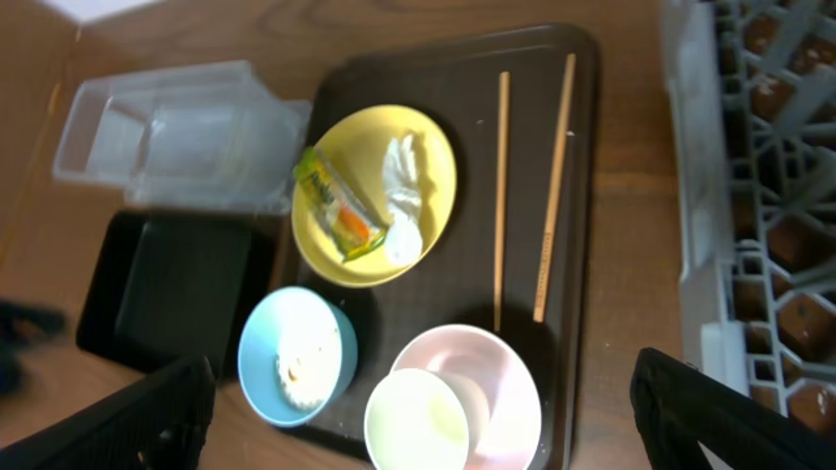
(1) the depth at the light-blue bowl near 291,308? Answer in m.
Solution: roughly 0.412 m
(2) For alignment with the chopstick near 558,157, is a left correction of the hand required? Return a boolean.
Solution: false
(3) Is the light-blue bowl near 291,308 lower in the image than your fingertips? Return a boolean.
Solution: false
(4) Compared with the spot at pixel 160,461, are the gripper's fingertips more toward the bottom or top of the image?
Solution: top
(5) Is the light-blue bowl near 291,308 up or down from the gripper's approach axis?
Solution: down
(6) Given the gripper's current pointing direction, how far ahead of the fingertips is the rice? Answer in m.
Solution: roughly 0.256 m
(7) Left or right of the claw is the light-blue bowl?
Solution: left
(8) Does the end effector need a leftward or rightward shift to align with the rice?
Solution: left
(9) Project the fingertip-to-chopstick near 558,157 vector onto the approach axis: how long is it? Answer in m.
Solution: roughly 0.287 m
